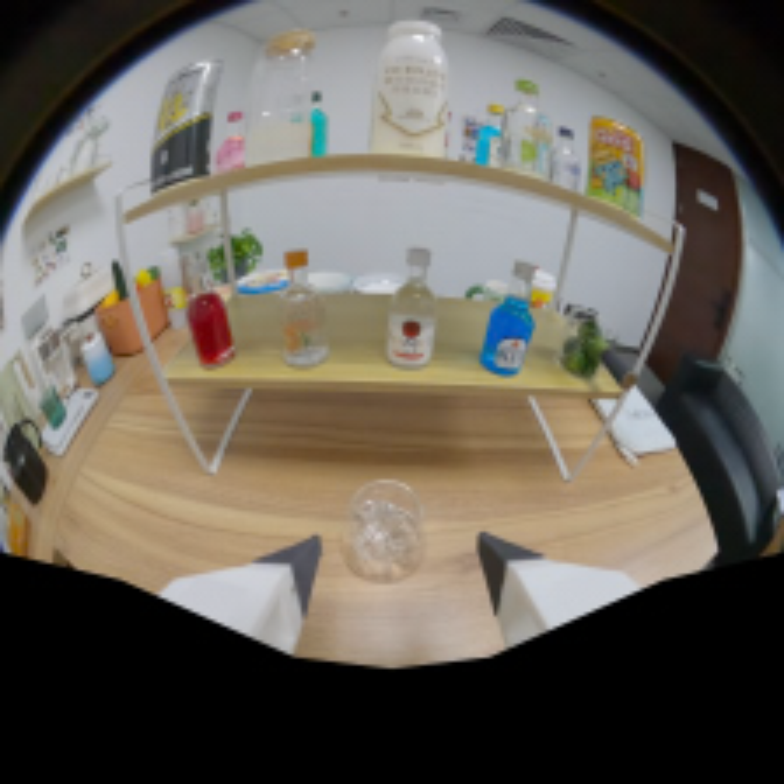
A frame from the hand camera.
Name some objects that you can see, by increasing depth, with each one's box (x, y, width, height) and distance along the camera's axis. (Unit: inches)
1. black chair: [602, 346, 63, 60], 8.5 in
2. clear glass bottle: [186, 256, 48, 112], 8.7 in
3. clear glass bottle: [388, 248, 50, 120], 8.9 in
4. clear glass cup: [340, 480, 84, 104], 8.9 in
5. blue liquid bottle: [480, 262, 56, 112], 9.2 in
6. clear glass bottle: [280, 248, 49, 120], 9.3 in
7. two-tier shelf rack: [116, 154, 570, 329], 10.4 in
8. green potted plant: [206, 228, 56, 56], 46.4 in

